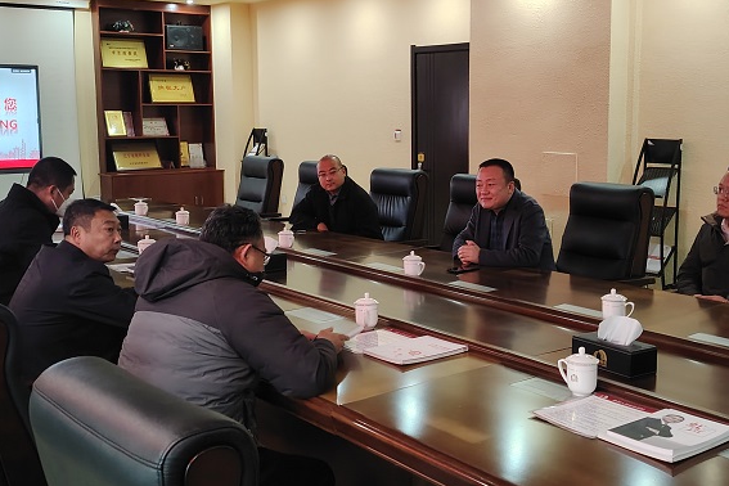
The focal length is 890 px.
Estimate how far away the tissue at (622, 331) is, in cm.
271.2
